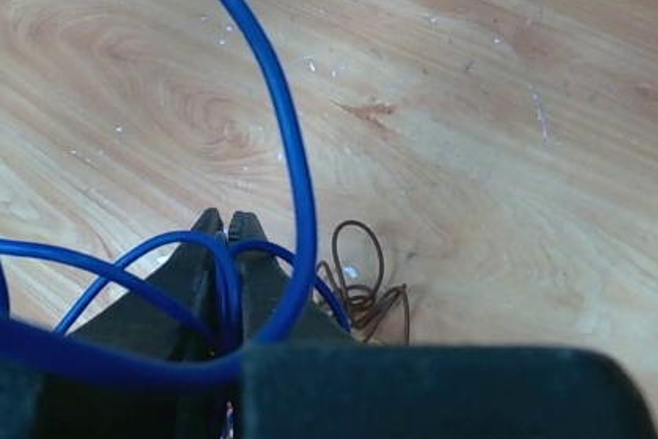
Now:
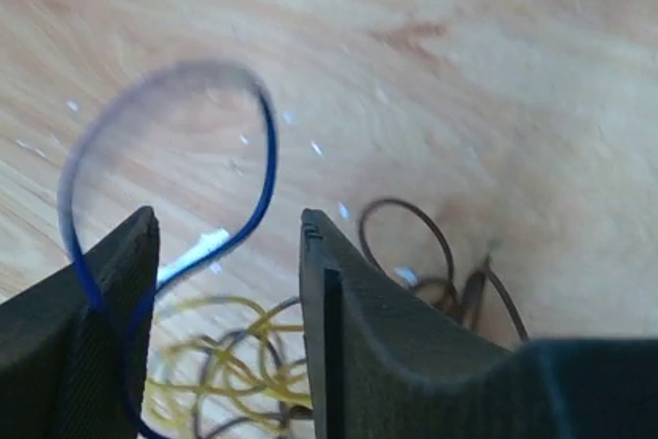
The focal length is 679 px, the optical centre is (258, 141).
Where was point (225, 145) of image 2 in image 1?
[232, 170]
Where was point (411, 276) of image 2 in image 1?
[353, 272]
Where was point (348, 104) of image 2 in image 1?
[323, 152]
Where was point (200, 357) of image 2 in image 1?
hidden
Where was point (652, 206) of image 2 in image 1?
[512, 239]
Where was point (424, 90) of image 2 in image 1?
[375, 149]
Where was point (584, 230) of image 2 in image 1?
[469, 251]
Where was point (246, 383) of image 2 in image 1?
hidden
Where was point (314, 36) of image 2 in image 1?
[305, 104]
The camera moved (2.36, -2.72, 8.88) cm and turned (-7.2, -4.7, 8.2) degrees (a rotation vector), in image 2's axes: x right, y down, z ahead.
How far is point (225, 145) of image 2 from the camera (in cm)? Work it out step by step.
Same point in image 1: (232, 170)
Lens distortion: small
With the camera's turn undone = (232, 170) rotated by (7.2, 4.7, -8.2) degrees = (286, 84)
Parallax in x = 286 − 225 = 61 px
Pixels from centre = 286 − 258 = 28 px
Depth = (focal length × move right − pixels from centre × move ahead) ÷ parallax = (679 × 2.36 − 28 × 8.88) ÷ 61 = (1602.44 − 248.64) ÷ 61 = 1353.8 ÷ 61 = 22.2 cm
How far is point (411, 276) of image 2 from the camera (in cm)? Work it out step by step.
Same point in image 1: (353, 272)
Lens distortion: small
With the camera's turn undone = (353, 272) rotated by (7.2, 4.7, -8.2) degrees = (420, 168)
Parallax in y = 168 − 276 = -108 px
Pixels from centre = 168 − 141 = 27 px
Depth = (focal length × move down − pixels from centre × move ahead) ÷ parallax = (679 × (-2.72) − 27 × 8.88) ÷ (-108) = (-1846.88 − 239.76) ÷ (-108) = -2086.64 ÷ (-108) = 19.3 cm
